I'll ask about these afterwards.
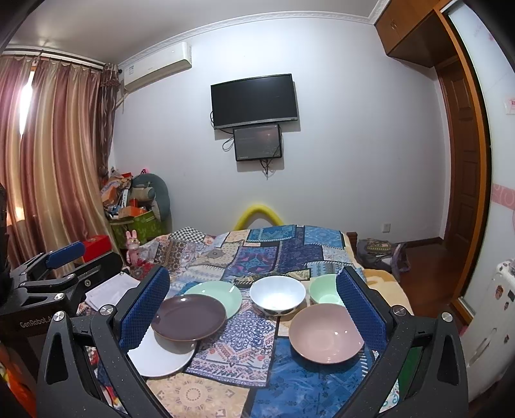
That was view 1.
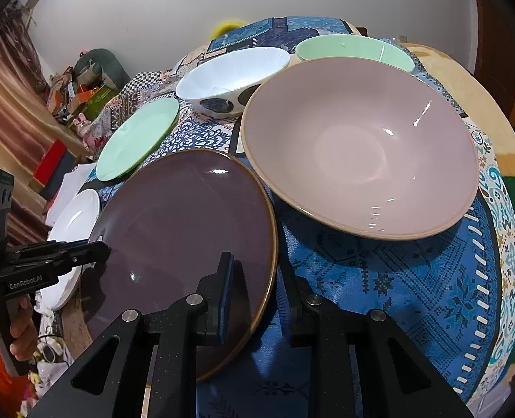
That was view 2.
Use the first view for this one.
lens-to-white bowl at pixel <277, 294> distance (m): 0.52
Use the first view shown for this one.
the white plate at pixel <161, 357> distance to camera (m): 0.33
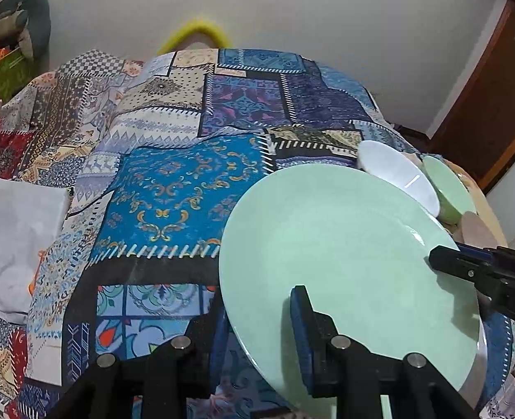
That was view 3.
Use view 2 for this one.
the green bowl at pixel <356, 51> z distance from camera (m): 0.21
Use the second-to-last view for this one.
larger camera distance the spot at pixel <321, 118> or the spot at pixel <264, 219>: spot at pixel <321, 118>
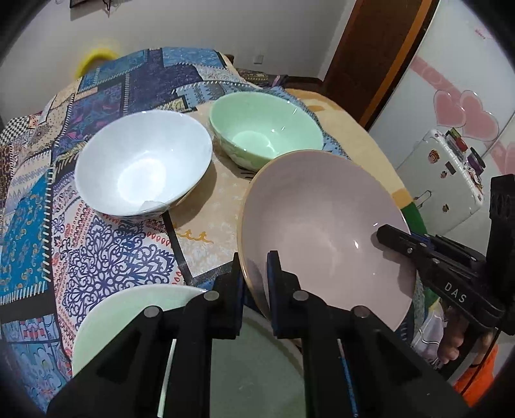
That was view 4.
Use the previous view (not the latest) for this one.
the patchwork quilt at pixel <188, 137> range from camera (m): 0.45
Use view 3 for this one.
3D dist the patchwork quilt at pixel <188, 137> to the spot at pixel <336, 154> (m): 0.27
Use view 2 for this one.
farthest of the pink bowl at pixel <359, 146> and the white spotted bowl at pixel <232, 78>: white spotted bowl
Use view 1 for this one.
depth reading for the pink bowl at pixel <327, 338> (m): 0.35
